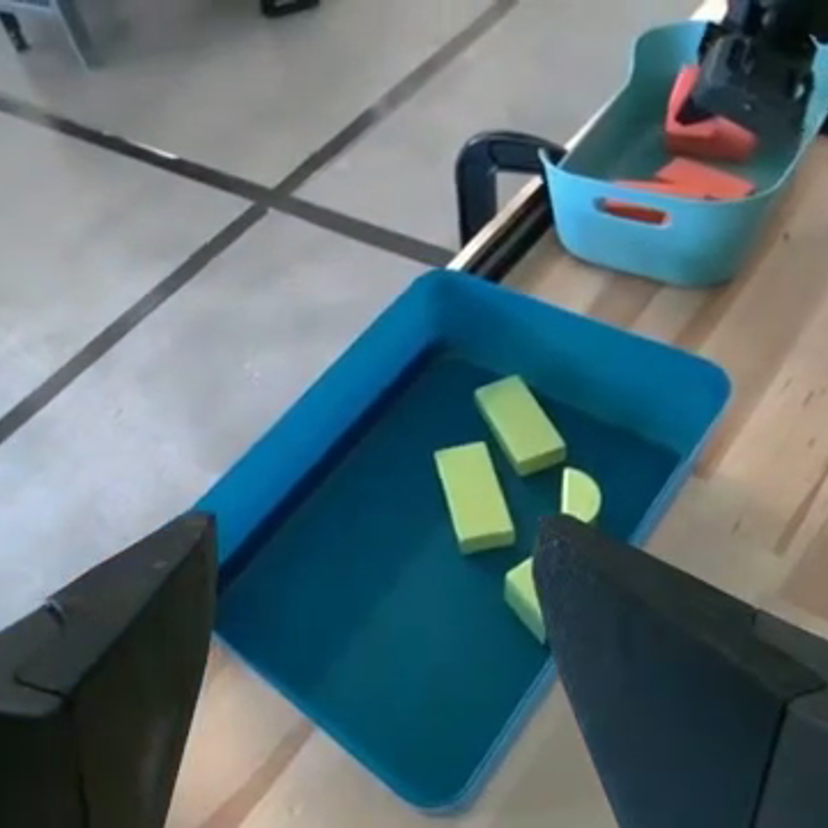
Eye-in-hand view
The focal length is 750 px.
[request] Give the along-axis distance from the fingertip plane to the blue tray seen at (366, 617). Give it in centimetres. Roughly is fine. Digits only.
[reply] 24
